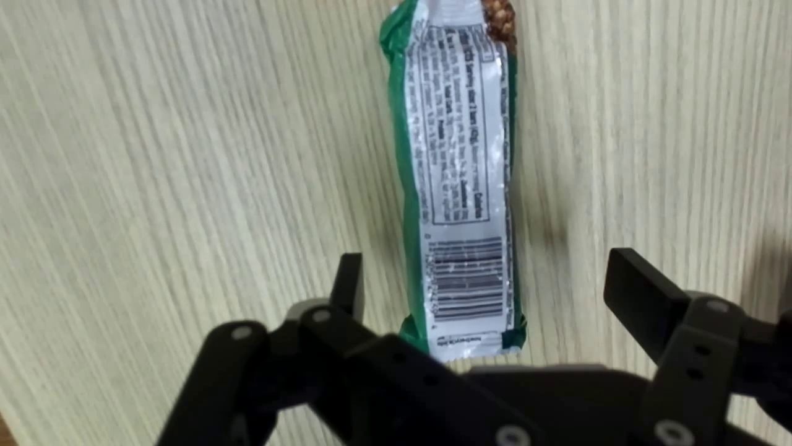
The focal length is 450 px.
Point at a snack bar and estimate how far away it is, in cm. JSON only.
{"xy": [461, 142], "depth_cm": 14.3}
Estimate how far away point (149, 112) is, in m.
0.163
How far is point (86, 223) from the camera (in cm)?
17.5
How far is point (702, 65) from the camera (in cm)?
16.2
